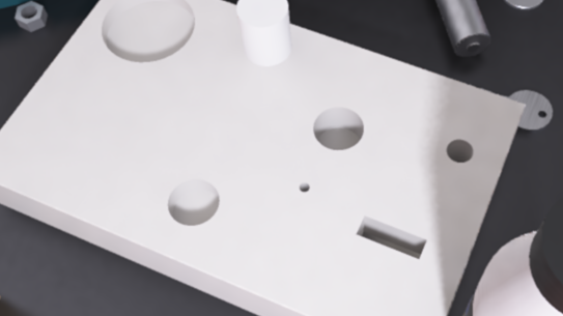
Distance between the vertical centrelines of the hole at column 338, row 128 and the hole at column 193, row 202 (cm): 6.7 centimetres
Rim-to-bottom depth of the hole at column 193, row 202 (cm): 1.0 centimetres
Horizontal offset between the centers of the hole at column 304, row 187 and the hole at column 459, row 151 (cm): 6.6 centimetres
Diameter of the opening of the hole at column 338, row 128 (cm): 2.2 centimetres
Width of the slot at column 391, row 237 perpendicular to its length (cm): 0.9 centimetres
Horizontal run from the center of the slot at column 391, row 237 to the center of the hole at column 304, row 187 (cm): 4.1 centimetres
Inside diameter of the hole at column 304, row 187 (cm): 0.4 centimetres
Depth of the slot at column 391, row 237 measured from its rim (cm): 1.6 centimetres
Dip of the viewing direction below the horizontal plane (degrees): 61°
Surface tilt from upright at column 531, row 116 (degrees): 90°
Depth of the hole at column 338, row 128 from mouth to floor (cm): 1.7 centimetres
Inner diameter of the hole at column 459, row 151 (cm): 1.1 centimetres
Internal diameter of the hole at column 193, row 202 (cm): 2.1 centimetres
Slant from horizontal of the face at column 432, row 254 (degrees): 0°
